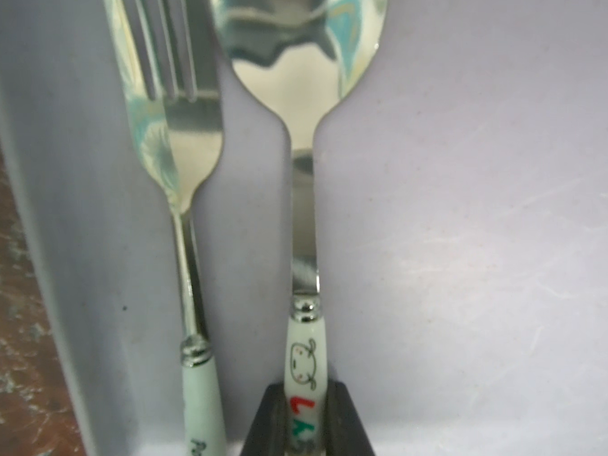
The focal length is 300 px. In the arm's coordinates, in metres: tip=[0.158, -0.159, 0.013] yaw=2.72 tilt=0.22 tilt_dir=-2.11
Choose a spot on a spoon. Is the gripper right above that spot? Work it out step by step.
Spoon: pixel (297, 7)
Going straight down, the gripper lands at: (304, 395)
Gap right in the image ≈ -0.001 m
Gap up in the image ≈ 0.099 m
Image right, in the arm's axes = (cos(yaw), sin(yaw)) = (cos(2.72), sin(2.72)) = (-0.912, 0.409)
Image up, in the arm's axes = (-sin(yaw), cos(yaw)) = (-0.409, -0.912)
Move = gap right × image right + gap up × image up = -0.001 × (-0.912, 0.409) + 0.099 × (-0.409, -0.912) = (-0.040, -0.091) m
Target = tip + move = (0.158, -0.159) + (-0.040, -0.091) = (0.118, -0.250) m
Distance to move = √((-0.040)² + (-0.091)²) = 0.099 m
Lined up (within 0.02 m)? 0.099 ≥ 0.02, so no
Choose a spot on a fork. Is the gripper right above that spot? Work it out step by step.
Fork: pixel (174, 111)
Going straight down, the gripper lands at: (304, 395)
Gap right in the image ≈ -0.031 m
Gap up in the image ≈ 0.079 m
Image right, in the arm's axes = (cos(yaw), sin(yaw)) = (cos(2.72), sin(2.72)) = (-0.912, 0.409)
Image up, in the arm's axes = (-sin(yaw), cos(yaw)) = (-0.409, -0.912)
Move = gap right × image right + gap up × image up = -0.031 × (-0.912, 0.409) + 0.079 × (-0.409, -0.912) = (-0.004, -0.085) m
Target = tip + move = (0.158, -0.159) + (-0.004, -0.085) = (0.154, -0.244) m
Distance to move = √((-0.004)² + (-0.085)²) = 0.085 m
Lined up (within 0.02 m)? 0.085 ≥ 0.02, so no
